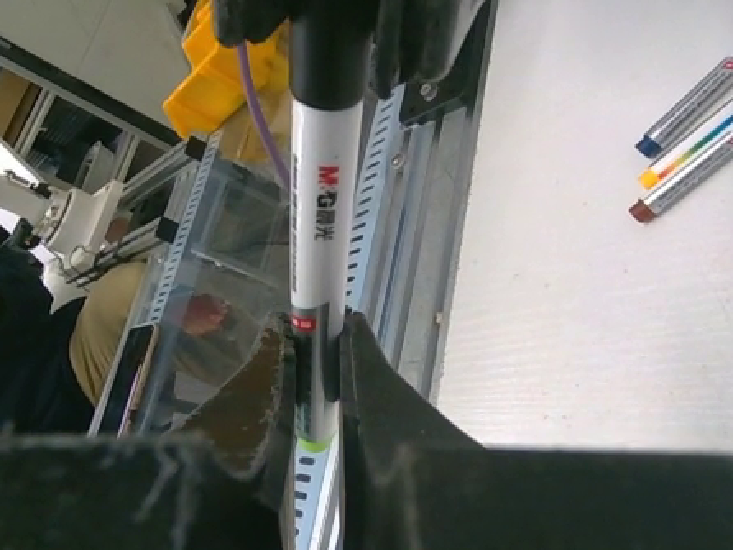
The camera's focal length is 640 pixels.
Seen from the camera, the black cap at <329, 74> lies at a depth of 8.1 centimeters.
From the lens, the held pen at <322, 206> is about 9.9 centimeters away.
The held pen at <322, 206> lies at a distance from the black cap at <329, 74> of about 2.3 centimeters.
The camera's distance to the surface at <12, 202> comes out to 94.6 centimeters.
